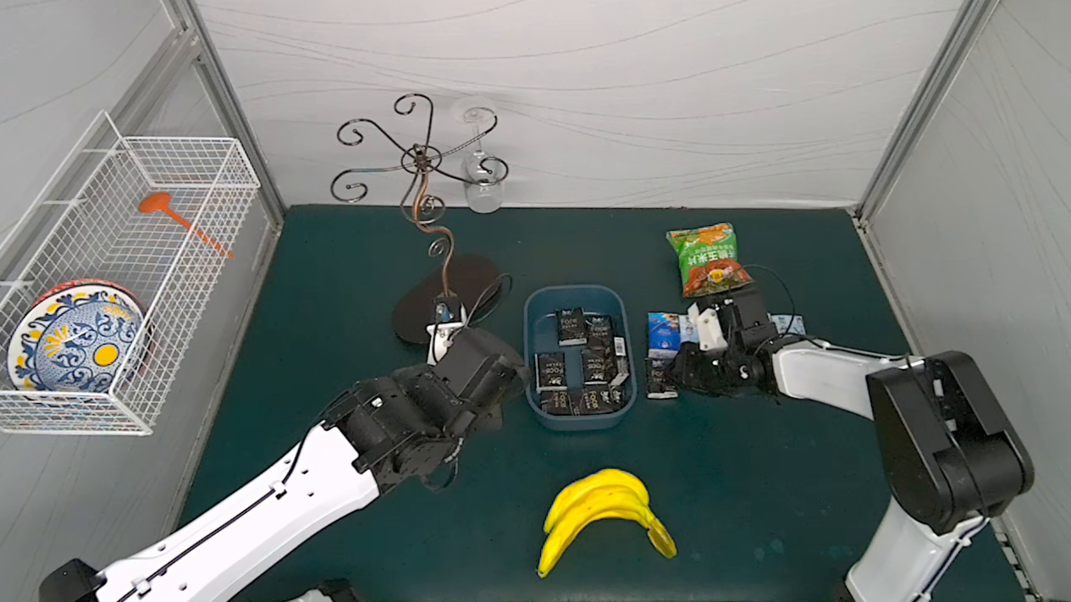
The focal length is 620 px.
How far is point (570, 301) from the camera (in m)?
1.051
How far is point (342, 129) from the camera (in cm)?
87.9
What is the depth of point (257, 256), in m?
1.208
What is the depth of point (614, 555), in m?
0.823
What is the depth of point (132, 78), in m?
0.845
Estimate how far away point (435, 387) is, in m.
0.551
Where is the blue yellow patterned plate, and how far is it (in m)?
(82, 335), 0.637 m
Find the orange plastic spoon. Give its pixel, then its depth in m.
(159, 201), 0.811 m
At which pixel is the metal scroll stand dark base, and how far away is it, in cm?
(462, 290), 108.9 cm
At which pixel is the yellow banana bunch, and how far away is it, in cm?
(610, 492), 82.1 cm
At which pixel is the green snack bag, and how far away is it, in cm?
(708, 257), 110.0 cm
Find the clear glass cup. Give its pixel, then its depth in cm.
(483, 194), 101.4 cm
